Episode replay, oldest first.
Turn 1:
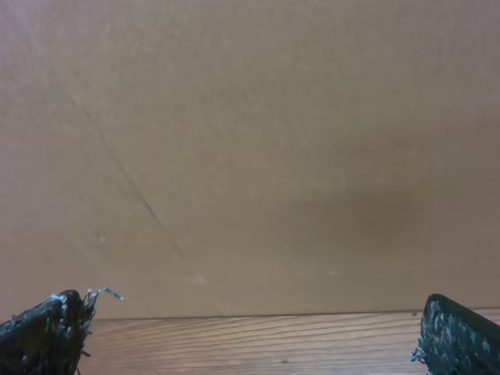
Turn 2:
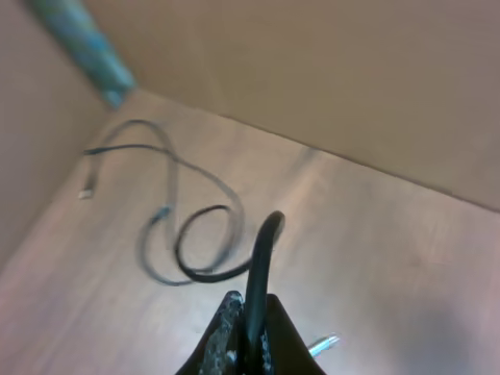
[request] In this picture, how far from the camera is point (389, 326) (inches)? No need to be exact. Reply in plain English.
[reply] Around 18 in.
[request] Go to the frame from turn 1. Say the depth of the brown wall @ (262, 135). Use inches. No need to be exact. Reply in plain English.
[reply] That's 12 in.
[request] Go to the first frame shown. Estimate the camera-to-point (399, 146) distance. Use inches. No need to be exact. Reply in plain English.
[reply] 12 in.
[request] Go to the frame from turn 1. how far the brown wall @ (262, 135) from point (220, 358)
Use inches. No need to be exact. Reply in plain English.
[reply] Best guess: 15 in.
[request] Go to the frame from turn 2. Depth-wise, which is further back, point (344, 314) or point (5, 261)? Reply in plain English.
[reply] I think point (5, 261).
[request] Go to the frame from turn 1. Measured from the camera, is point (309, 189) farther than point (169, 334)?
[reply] No.
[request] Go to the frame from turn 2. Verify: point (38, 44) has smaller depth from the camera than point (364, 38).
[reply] No.
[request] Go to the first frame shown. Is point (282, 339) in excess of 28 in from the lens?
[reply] No.
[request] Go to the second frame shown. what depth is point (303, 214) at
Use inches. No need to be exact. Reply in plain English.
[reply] Maybe 21 in.
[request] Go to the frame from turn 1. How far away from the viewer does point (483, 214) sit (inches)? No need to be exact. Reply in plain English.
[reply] I'd estimate 13 in.
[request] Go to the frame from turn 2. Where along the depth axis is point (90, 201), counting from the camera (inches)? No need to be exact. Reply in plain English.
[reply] About 24 in from the camera.
